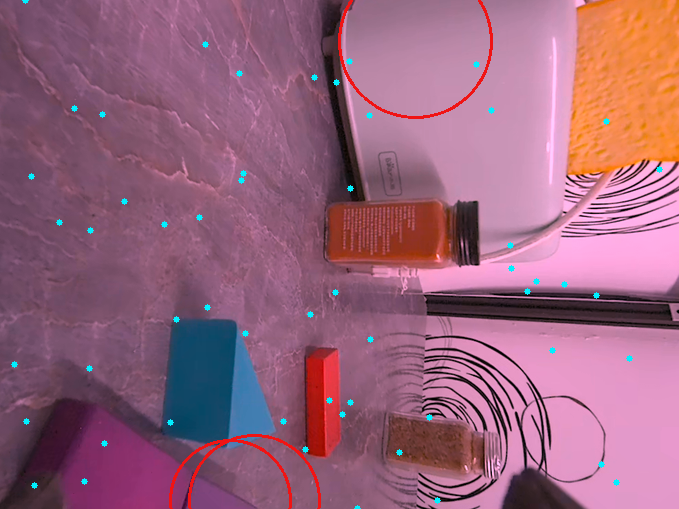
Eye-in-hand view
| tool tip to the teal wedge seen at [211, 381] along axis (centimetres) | 7 |
